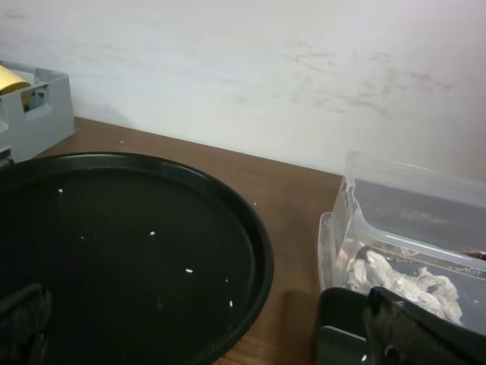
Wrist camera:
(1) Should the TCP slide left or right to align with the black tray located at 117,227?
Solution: Easy: left.
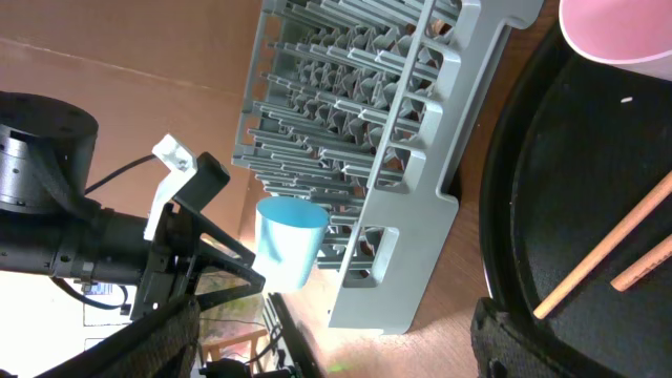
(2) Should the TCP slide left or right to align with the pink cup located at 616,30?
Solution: Easy: right.
